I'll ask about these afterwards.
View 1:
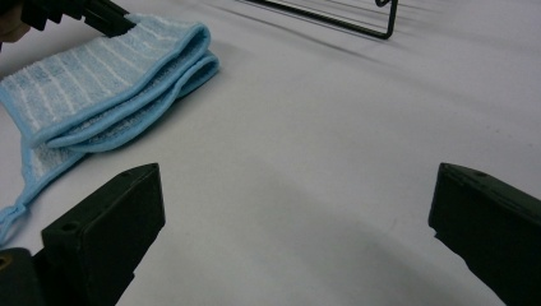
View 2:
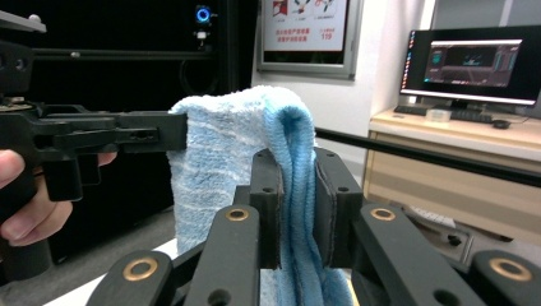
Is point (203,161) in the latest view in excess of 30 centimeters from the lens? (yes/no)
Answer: no
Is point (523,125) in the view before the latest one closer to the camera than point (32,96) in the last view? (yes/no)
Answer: yes
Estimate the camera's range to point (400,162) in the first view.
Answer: 15 centimeters
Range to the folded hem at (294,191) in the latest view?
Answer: 10 centimeters
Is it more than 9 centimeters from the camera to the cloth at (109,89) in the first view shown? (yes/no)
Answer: yes
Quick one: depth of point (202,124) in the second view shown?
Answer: 17 centimeters
